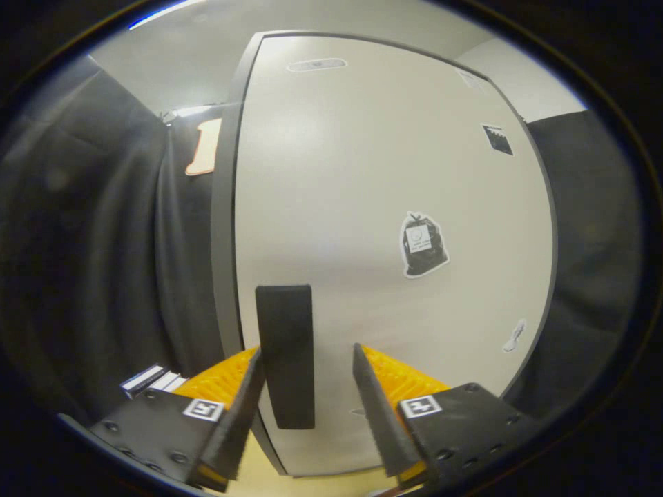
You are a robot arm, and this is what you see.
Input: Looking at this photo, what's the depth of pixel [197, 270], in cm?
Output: 64.2 cm
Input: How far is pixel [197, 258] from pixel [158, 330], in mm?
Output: 333 mm
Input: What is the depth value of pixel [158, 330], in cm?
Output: 55.3 cm
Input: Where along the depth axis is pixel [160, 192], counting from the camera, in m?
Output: 0.603 m
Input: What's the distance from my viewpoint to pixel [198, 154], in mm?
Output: 677 mm
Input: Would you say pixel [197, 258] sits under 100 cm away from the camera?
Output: yes
